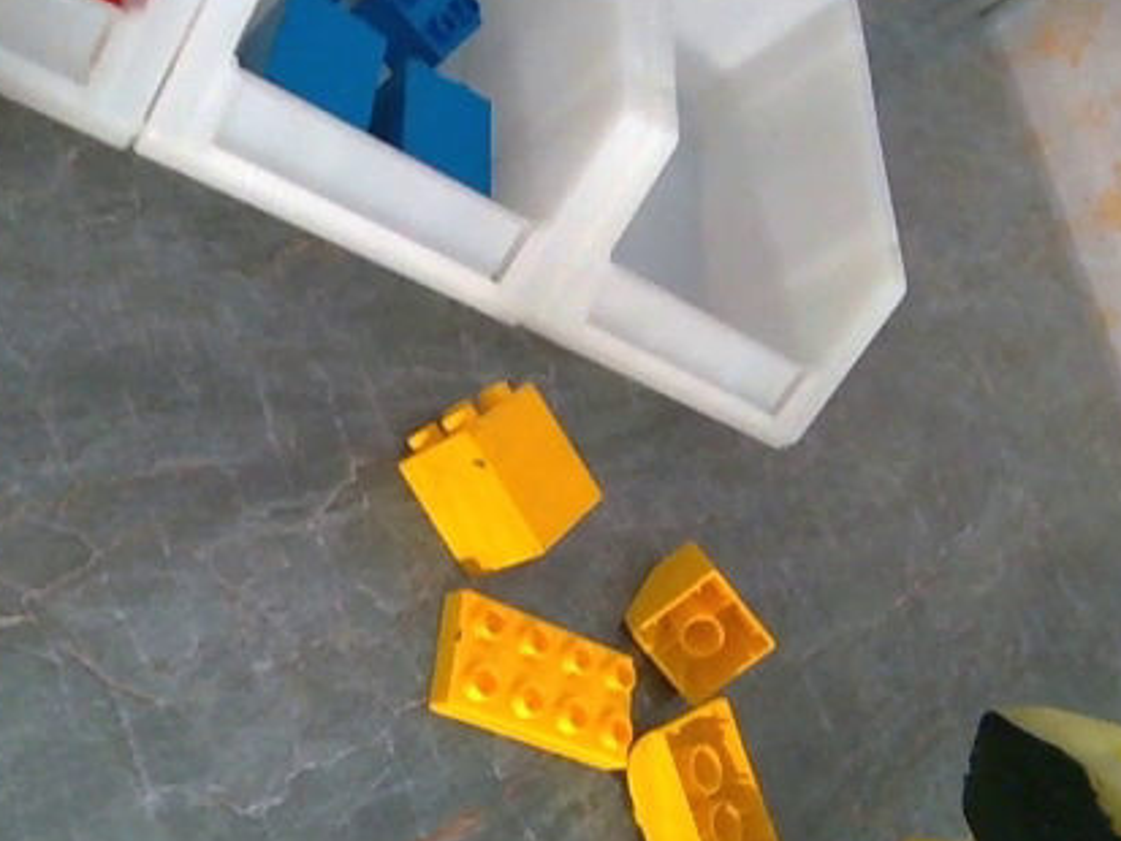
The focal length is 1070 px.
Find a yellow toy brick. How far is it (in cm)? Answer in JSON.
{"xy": [519, 676], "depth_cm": 28.7}
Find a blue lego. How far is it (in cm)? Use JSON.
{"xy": [318, 52], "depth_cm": 28.9}
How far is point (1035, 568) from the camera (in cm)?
50.4
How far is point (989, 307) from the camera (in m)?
0.582
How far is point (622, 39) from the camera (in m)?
0.302
